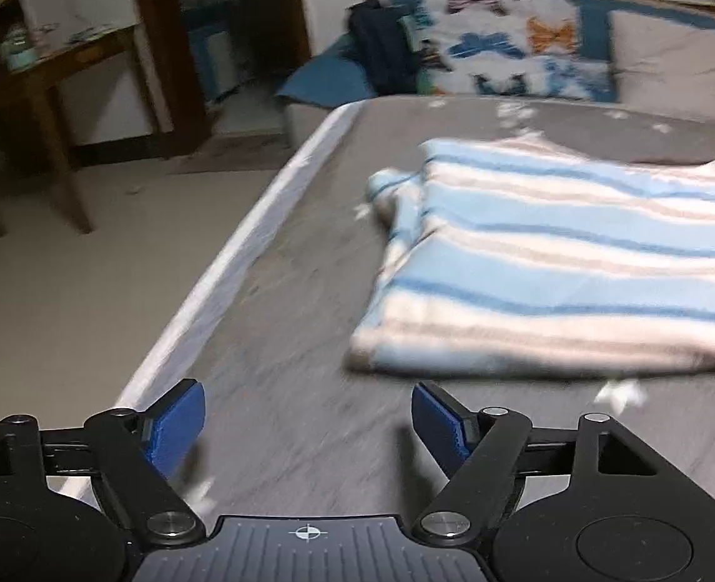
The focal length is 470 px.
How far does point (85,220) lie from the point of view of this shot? Close to 1.726 m.
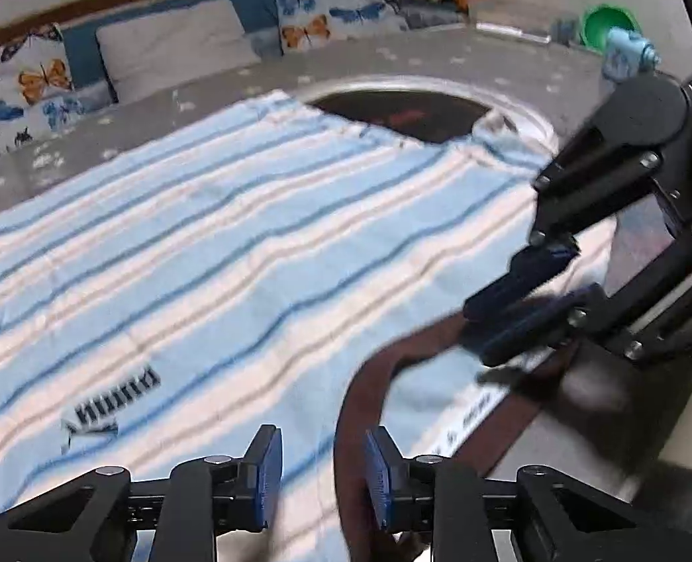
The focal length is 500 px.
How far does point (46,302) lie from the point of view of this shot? Close to 0.252 m.
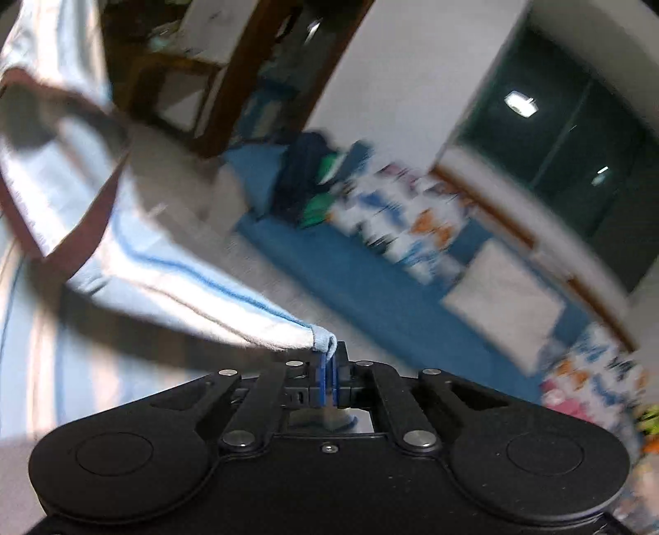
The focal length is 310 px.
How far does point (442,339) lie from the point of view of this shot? Close to 1.103 m.
